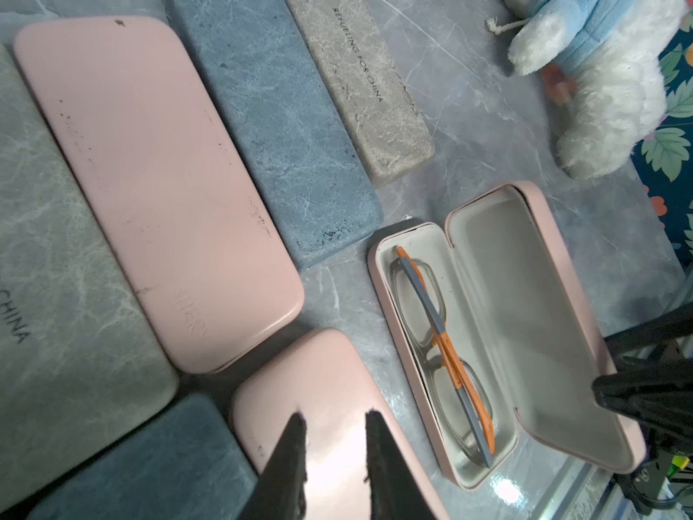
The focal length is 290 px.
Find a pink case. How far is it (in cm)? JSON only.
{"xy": [147, 147], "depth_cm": 13.4}
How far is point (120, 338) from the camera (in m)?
0.113
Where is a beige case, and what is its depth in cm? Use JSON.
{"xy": [523, 331], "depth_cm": 19.2}
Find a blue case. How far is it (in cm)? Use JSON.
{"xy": [243, 38], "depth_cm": 16.3}
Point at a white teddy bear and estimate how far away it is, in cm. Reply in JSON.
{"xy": [603, 40], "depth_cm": 29.8}
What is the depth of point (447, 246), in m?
0.223
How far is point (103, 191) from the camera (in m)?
0.123
